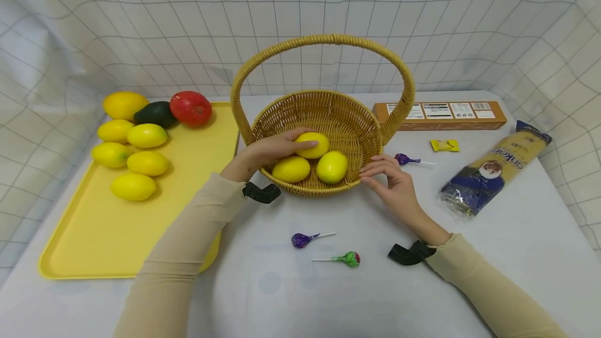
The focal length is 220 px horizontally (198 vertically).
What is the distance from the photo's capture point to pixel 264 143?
0.366 m

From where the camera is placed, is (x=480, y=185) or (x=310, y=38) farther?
(x=480, y=185)

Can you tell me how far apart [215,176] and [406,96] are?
299 mm

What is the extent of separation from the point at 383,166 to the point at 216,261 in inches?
13.20

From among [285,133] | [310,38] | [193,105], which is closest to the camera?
[310,38]

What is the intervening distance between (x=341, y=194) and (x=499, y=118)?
401 mm

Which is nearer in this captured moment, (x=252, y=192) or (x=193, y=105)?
(x=252, y=192)

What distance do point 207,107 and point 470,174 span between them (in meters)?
0.564

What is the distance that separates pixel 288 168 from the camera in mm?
409

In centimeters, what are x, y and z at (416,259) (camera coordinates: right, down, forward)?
(17.1, 16.2, 36.3)

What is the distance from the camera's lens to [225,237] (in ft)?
1.342

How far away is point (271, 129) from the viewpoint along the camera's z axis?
495 mm

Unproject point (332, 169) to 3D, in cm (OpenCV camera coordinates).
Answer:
(4.2, 0.1, 41.4)

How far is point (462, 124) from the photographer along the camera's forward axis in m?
0.506

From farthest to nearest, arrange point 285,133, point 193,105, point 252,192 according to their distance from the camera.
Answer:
point 193,105
point 285,133
point 252,192

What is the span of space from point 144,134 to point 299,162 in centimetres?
33.7

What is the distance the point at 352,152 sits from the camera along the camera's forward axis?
1.595 feet

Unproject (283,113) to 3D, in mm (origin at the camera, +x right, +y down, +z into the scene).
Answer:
(-59, -137, 497)

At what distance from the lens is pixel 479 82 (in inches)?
22.78

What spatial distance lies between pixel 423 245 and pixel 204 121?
1.692 ft

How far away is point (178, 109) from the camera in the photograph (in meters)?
0.476

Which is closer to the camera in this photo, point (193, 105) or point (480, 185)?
point (480, 185)

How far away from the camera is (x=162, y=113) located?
501mm
